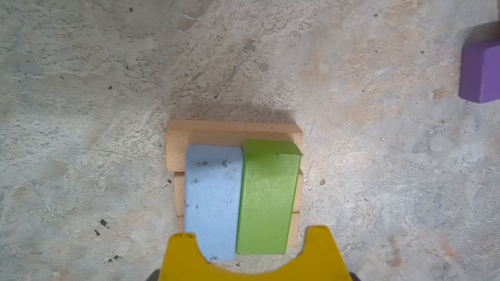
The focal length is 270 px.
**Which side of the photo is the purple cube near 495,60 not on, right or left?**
left

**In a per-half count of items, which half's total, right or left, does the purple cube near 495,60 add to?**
right

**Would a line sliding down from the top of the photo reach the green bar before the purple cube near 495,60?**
no

